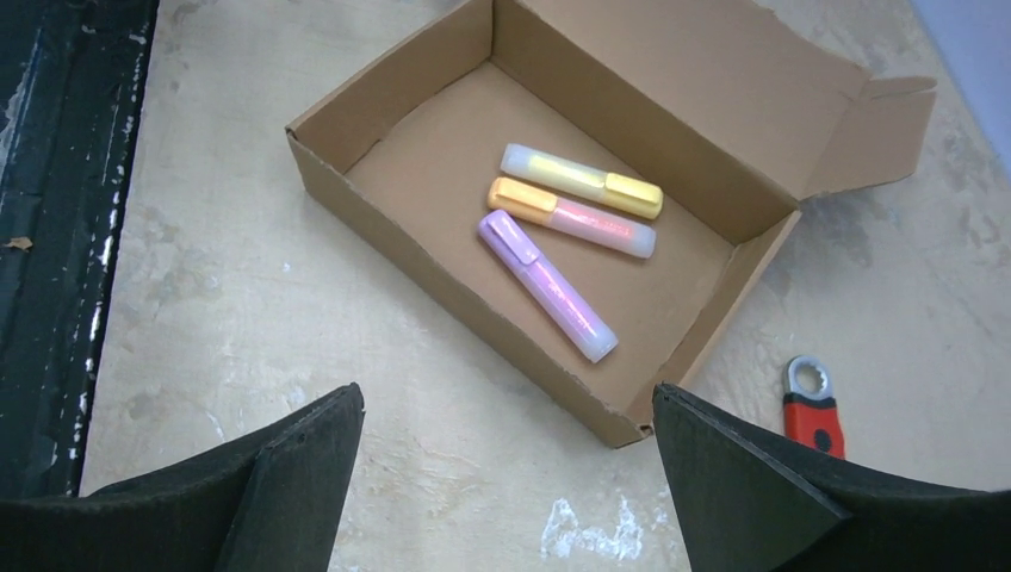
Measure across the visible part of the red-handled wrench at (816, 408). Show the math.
Real size ~ 3.5 cm
Edges: (783, 415), (836, 404)
Size in the image = sqrt((836 - 783)**2 + (415 - 404)**2) = 54 px
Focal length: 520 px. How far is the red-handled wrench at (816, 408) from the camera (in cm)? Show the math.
Distance from the camera = focal length * real size / size in the image = 520 * 3.5 / 54 = 33.7 cm
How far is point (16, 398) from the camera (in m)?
0.267
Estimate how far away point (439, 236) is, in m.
0.345
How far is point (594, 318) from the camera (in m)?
0.322
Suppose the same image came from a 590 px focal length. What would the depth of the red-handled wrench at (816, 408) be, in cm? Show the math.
Distance from the camera = focal length * real size / size in the image = 590 * 3.5 / 54 = 38.2 cm
